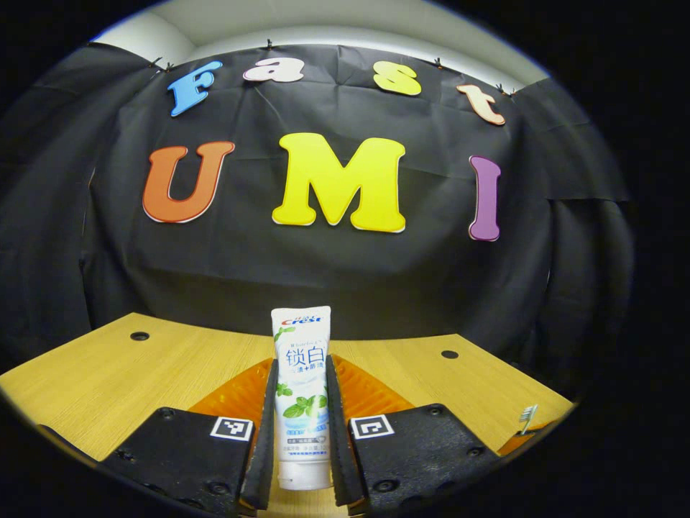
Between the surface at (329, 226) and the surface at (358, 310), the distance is 25.0 cm.
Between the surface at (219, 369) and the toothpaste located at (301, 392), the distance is 35.3 cm.
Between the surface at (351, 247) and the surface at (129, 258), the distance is 64.2 cm.
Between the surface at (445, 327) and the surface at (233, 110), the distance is 100.3 cm.
